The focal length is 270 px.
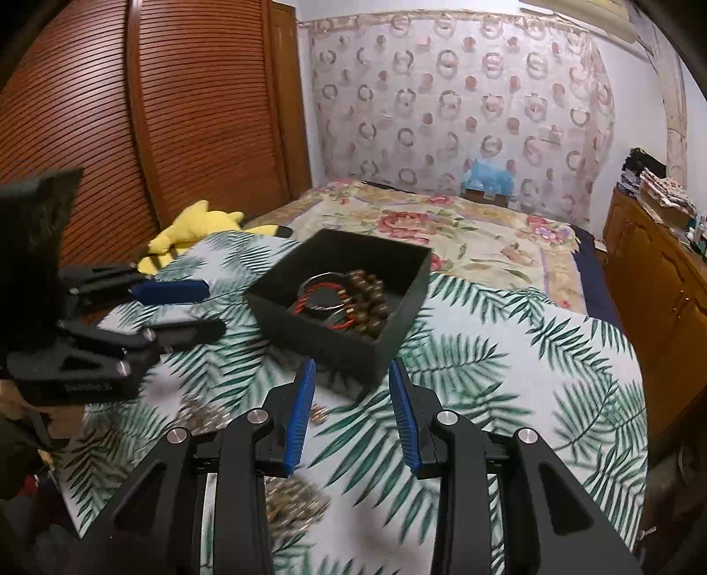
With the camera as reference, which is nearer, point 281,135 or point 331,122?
point 281,135

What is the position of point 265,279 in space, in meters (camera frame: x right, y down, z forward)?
(-0.080, -0.018, 0.242)

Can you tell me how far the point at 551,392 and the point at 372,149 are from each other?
2.170 meters

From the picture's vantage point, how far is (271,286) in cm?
25.1

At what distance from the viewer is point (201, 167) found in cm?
87.9

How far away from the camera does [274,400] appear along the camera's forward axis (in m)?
0.090

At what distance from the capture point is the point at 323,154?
215.5 centimetres

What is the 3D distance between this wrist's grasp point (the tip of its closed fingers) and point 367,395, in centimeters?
8.3

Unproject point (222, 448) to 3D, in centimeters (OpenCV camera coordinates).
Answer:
(-3.7, 4.3, 6.3)

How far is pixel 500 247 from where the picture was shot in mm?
908

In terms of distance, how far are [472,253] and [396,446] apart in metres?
0.864

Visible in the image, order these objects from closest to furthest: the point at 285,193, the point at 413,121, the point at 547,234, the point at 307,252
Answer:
the point at 307,252, the point at 547,234, the point at 285,193, the point at 413,121

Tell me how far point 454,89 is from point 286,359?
202.5 centimetres

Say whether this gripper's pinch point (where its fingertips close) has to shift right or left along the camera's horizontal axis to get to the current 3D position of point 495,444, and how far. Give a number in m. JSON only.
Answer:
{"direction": "right", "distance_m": 0.044}

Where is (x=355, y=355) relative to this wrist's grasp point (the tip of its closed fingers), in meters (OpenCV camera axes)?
(0.001, 0.003, 0.058)

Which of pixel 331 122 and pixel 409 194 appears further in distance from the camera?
pixel 331 122

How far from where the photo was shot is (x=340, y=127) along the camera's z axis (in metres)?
1.928

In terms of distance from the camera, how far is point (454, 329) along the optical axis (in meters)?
0.244

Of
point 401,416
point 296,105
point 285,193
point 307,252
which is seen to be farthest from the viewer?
point 296,105

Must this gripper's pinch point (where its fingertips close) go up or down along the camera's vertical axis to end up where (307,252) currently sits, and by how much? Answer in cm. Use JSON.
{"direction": "up", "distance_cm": 8.6}

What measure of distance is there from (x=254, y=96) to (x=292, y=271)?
3.957 feet

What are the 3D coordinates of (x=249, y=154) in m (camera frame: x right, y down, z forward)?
(-0.475, -0.666, 1.073)

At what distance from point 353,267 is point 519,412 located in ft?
0.725

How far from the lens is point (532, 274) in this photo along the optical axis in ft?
2.515

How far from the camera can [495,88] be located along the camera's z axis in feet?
4.025

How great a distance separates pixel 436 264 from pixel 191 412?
80.1 centimetres

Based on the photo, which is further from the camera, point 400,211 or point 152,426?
point 400,211
